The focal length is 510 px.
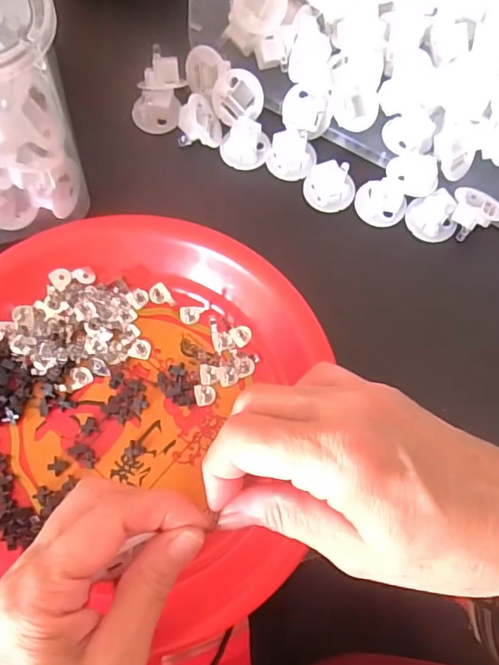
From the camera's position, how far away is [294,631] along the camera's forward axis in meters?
0.407

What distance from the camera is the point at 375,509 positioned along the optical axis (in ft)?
0.534

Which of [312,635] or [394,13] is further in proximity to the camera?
[312,635]

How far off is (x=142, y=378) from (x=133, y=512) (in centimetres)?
11.3

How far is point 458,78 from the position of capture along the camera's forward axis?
0.340m

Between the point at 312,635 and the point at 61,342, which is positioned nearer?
the point at 61,342

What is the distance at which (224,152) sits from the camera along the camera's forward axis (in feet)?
1.151

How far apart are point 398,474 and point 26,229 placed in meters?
0.258

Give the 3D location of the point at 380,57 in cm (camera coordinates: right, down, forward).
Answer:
(8.4, -17.4, 34.3)

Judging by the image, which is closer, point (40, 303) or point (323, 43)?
point (40, 303)

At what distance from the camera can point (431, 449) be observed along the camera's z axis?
17.3cm

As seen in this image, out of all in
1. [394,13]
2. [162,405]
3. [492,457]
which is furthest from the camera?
[394,13]

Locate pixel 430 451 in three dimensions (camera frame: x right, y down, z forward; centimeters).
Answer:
(6.3, 4.1, 17.2)

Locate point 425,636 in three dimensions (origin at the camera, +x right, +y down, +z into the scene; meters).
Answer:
(0.142, 0.246, 0.389)

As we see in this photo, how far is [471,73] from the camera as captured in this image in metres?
0.337

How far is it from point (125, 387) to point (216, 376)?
0.052 m

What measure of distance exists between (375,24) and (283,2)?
5.9 cm

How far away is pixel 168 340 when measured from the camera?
306mm

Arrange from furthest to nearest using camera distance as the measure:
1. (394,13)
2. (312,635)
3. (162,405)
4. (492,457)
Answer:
(312,635), (394,13), (162,405), (492,457)

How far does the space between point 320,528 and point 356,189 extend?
23.4 centimetres

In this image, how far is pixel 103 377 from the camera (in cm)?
29.6

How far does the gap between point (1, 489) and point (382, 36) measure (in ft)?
1.165

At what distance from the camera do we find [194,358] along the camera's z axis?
30.1 cm
